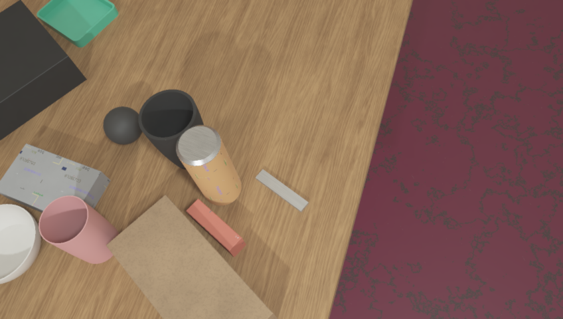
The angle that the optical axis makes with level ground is 63 degrees.
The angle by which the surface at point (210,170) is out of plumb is 0 degrees.
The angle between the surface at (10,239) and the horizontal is 0 degrees.
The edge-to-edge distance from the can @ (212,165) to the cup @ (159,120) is 1.4 cm.
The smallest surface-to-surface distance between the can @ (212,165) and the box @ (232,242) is 0.9 cm.
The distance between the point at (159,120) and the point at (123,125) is 6.0 cm.
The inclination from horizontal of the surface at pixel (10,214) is 65 degrees.
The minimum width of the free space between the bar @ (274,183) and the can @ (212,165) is 2.1 cm.
